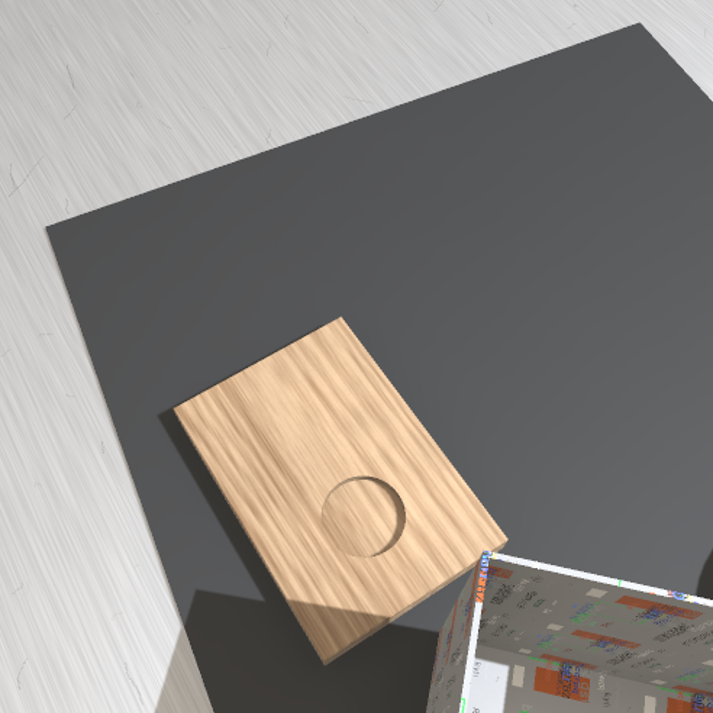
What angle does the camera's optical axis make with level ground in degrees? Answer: 61°
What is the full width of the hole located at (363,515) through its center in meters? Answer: 0.036 m
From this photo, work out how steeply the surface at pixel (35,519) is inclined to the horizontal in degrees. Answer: 0°
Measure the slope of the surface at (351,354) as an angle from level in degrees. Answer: 0°
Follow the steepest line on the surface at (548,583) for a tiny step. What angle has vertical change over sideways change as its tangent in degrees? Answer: 90°
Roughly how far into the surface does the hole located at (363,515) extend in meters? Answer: 0.005 m
